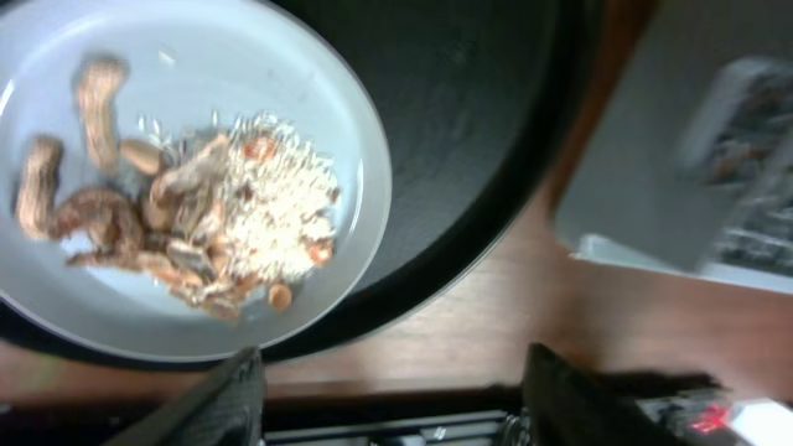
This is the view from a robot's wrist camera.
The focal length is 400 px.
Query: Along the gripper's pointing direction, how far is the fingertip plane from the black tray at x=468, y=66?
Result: 6.7 in
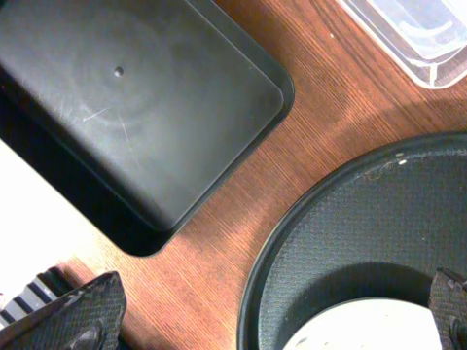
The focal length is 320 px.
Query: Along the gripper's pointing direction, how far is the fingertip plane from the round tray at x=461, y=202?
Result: 6.2 in
